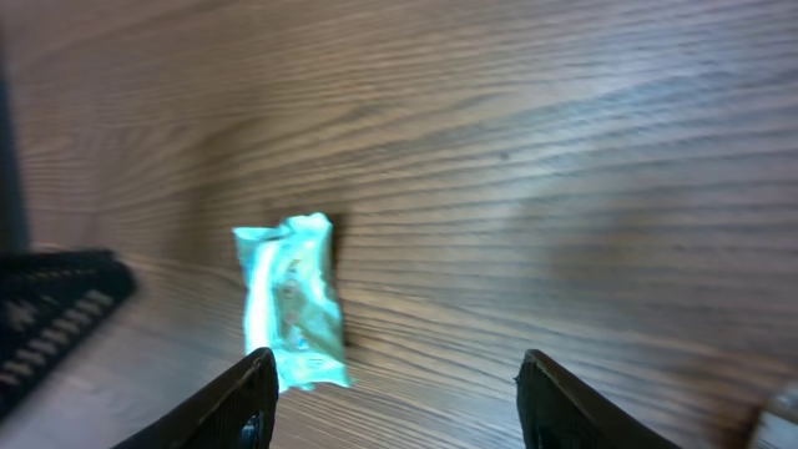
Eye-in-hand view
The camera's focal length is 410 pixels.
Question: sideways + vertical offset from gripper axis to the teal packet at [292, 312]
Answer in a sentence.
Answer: Move 2.8in to the left and 3.8in down.

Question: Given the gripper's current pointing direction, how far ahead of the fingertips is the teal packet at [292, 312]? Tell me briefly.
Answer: Estimated 5.9in.

